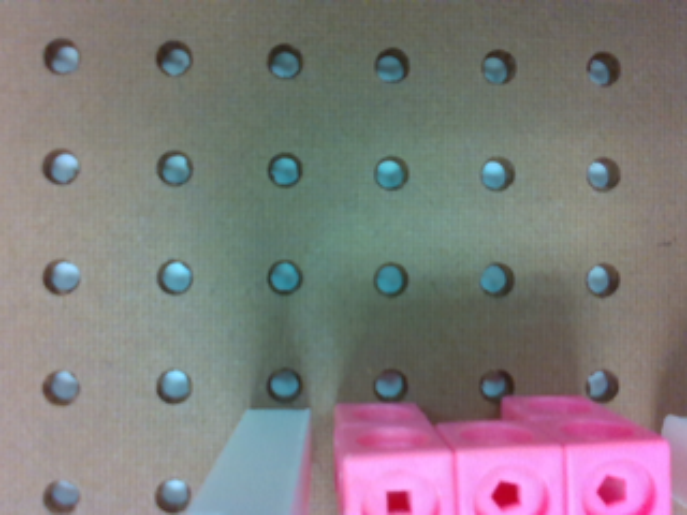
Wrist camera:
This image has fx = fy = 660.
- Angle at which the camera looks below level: 87 degrees
